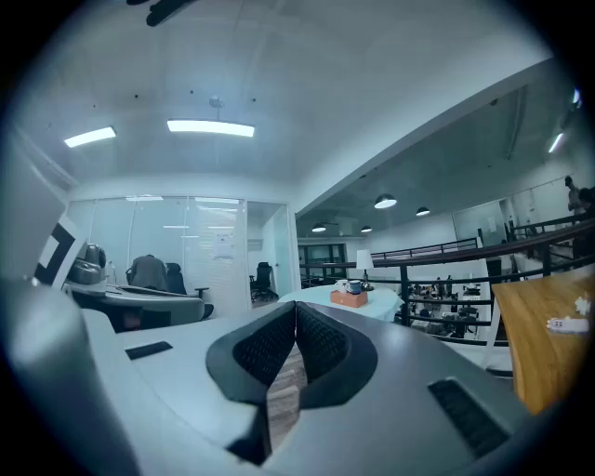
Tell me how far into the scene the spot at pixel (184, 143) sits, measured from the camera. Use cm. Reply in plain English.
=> The estimated depth of the spot at pixel (184, 143) from the camera is 200 cm.
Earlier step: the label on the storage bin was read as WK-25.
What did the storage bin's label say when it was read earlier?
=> It said WK-25.
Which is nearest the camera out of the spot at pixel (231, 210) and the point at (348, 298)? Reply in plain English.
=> Measured from the camera, the closer of the spot at pixel (231, 210) and the point at (348, 298) is the point at (348, 298).
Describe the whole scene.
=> This is a wide, round-edged view of an indoor workspace with glass partitions, office chairs and lit ceiling lights on the left. A dark railing on the right overlooks a lower area, with a wooden surface in front of it. The gripper's grey body and dark textured jaws fill the bottom of the view.
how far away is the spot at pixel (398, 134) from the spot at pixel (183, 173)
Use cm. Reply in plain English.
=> A straight line from the spot at pixel (183, 173) to the spot at pixel (398, 134) would be 331 cm long.
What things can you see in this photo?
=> I can see a gripper with dark jaws, office chairs, glass partitions, ceiling lights, a table with a light cloth and an orange box on it, a lamp with a white shade, a dark railing and a wooden surface.
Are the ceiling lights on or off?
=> The ceiling lights are on.
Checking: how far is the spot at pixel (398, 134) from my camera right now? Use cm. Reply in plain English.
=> The spot at pixel (398, 134) has a depth from the camera of 102 cm.
